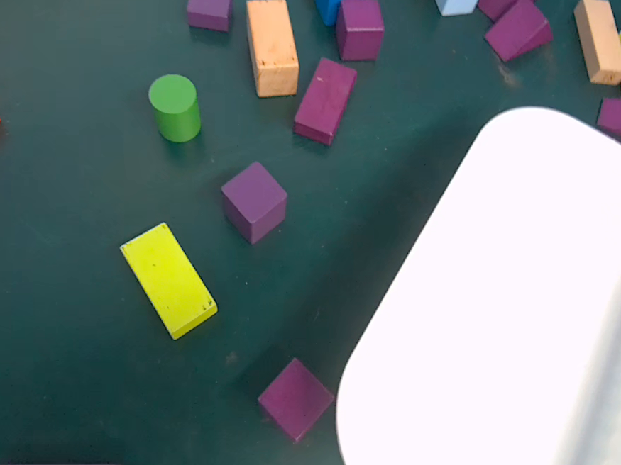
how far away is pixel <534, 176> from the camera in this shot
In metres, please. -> About 0.313 m.
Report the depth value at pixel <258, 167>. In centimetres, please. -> About 29.2 cm.
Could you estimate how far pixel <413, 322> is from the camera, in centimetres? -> About 28.7 cm.
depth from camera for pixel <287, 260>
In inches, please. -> About 12.0 in.
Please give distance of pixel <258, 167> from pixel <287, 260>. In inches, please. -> About 2.3 in.
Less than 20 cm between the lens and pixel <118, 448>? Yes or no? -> No.
